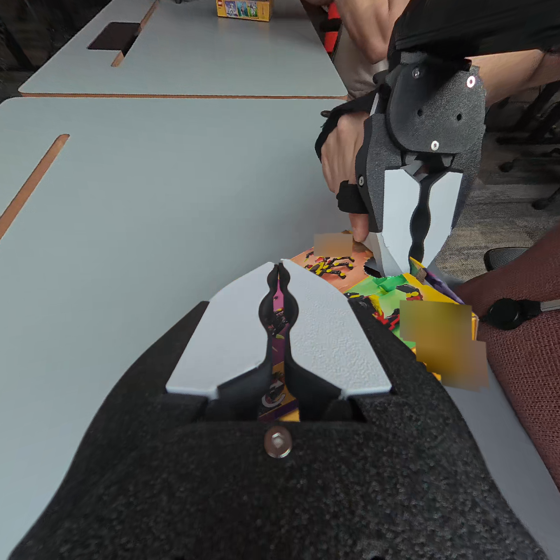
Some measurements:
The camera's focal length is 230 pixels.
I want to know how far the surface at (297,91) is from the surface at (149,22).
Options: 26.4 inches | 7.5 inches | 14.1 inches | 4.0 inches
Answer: 26.4 inches
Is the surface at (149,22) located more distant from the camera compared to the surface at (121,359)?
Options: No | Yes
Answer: Yes
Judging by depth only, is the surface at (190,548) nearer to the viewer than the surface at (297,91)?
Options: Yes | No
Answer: Yes
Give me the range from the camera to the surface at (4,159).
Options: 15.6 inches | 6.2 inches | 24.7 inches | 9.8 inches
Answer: 15.6 inches
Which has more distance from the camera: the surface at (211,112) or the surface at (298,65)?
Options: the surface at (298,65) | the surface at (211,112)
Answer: the surface at (298,65)
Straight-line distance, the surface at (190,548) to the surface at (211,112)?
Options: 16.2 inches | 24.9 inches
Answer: 24.9 inches
